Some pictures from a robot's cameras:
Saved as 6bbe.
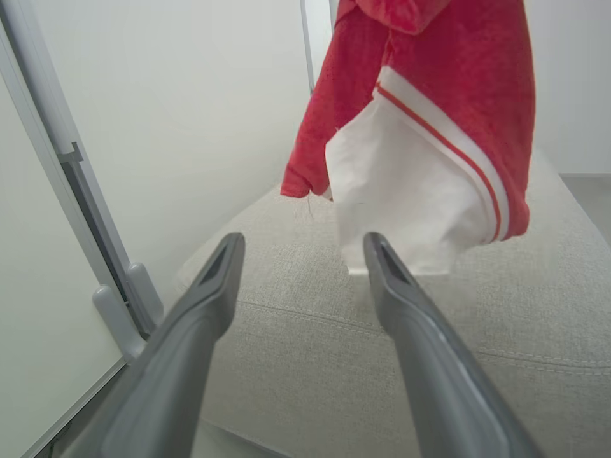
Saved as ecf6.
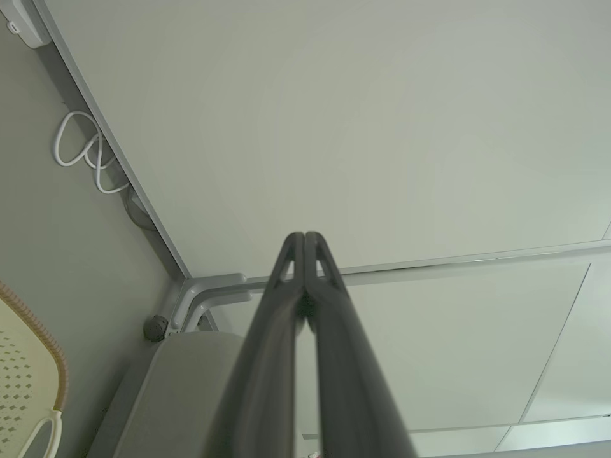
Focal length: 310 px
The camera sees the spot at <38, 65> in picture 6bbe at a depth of 47.5 cm.
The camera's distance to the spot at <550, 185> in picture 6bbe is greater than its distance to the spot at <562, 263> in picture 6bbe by 16.9 cm.
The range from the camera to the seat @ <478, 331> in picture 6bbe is 25.9 cm.
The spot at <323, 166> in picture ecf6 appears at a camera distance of 69.9 cm.
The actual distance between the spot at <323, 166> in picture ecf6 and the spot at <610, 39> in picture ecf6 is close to 59.4 cm.
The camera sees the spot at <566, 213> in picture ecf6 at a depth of 75.2 cm.
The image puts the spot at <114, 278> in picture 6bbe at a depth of 63.7 cm.
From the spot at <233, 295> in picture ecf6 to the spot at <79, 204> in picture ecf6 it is 46.7 cm.
